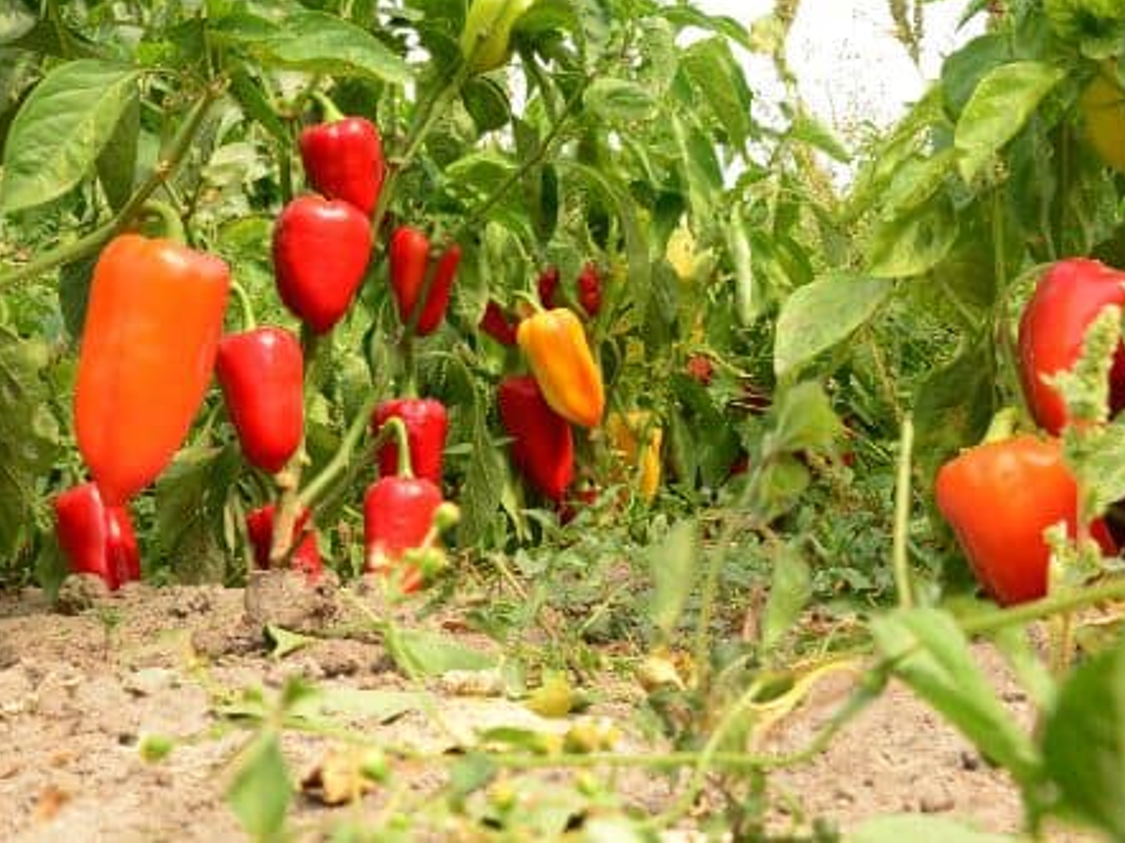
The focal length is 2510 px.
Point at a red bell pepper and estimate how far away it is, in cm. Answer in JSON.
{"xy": [146, 357], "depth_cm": 128.3}
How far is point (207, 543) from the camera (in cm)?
155.1
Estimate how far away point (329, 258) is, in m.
1.43
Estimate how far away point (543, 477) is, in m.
1.80
